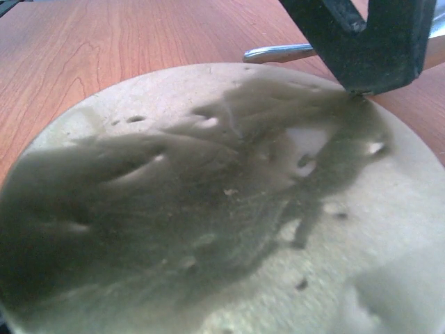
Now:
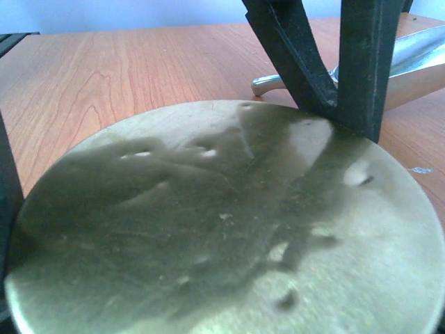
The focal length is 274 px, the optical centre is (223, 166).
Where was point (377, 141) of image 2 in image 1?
moved
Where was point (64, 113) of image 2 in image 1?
[49, 85]
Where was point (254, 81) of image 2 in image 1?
[245, 53]
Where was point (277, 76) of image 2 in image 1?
[268, 48]
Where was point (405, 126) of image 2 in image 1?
[400, 104]
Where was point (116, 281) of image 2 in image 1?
on the gripper
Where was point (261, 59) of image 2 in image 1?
[259, 30]
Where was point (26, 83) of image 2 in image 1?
[13, 53]
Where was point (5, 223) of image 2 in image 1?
moved
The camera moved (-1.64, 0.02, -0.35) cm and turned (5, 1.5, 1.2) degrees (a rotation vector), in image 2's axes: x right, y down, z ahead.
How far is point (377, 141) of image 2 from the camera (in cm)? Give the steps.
In image 1: it moved, so can't triangulate
Estimated depth ≈ 7.6 cm
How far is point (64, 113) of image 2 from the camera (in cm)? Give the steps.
In image 1: (49, 85)
Lens distortion: small
Without the rotation = (49, 85) rotated by (-5, -1.5, -1.2) degrees = (41, 113)
Disparity in x = 41 − 64 = -23 px
Pixels from centre = 41 − 223 = -182 px
Depth = (focal length × move right − pixels from centre × move ahead) / disparity = (274 × (-1.64) − (-182) × (-0.35)) / (-23) = (-449.36 − 63.7) / (-23) = -513.06 / (-23) = 22.3 cm
